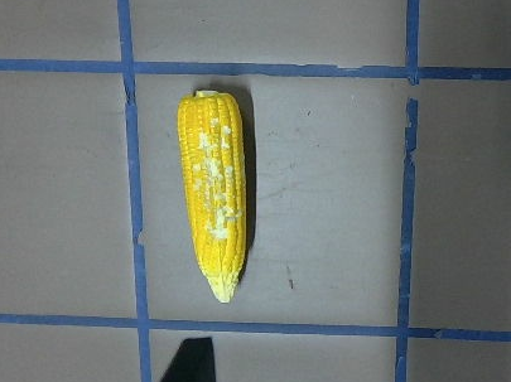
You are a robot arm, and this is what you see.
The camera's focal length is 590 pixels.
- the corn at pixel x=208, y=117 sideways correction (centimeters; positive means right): -11.8
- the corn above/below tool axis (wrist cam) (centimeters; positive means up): 4.1
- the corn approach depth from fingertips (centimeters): 29.4
